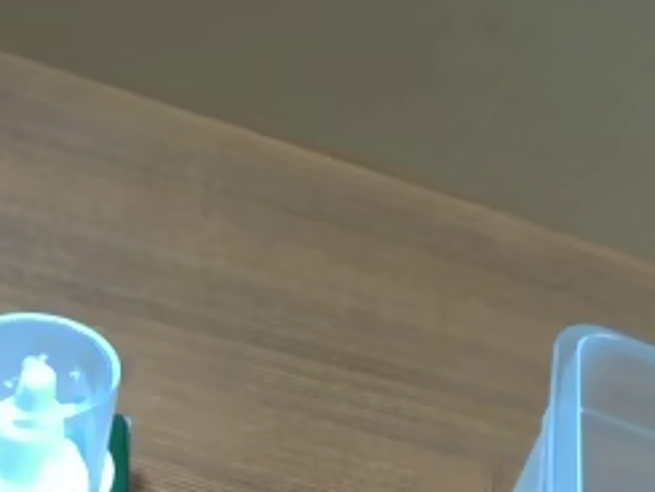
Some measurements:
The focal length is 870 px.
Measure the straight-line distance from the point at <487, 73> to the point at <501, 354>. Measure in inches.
About 8.3 in, straight-line.

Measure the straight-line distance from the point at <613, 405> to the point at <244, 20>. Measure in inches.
About 14.8 in, straight-line.

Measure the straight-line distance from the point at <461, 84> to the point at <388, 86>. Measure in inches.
About 1.9 in, straight-line.

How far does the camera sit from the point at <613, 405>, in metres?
Its depth is about 0.318 m.

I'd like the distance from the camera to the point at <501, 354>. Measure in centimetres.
46.2 cm.

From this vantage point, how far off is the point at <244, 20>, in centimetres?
About 58.5 cm from the camera.

